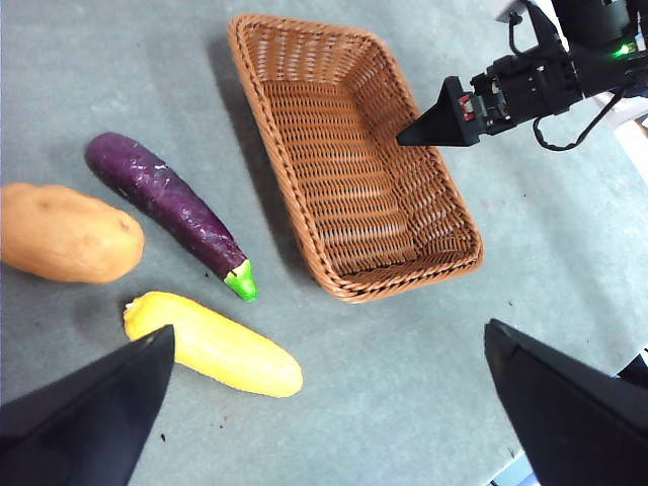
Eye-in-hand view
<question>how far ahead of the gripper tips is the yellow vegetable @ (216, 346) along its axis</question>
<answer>Looks like 15.0 cm.</answer>
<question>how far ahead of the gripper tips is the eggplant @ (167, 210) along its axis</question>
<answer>Looks like 21.8 cm.</answer>
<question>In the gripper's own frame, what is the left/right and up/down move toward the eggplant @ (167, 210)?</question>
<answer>Aligning the claw with the eggplant @ (167, 210) in the end effector's frame takes 12.3 cm to the left and 2.6 cm down.</answer>
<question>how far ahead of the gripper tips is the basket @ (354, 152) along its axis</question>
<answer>Looks like 40.1 cm.</answer>
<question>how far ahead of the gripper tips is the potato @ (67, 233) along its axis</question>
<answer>Looks like 15.4 cm.</answer>
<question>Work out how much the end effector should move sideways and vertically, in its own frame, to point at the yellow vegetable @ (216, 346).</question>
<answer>It's 7.7 cm to the left and 10.1 cm down.</answer>
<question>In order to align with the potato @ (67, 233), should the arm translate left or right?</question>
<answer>Left!</answer>
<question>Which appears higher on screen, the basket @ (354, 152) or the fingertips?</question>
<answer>In the photo, the basket @ (354, 152) appears higher than the fingertips.</answer>
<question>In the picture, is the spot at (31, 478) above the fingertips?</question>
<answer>No.</answer>
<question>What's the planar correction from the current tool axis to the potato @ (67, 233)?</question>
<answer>The alignment correction needed for the potato @ (67, 233) in the gripper's own frame is 16.3 cm to the left and 2.2 cm down.</answer>
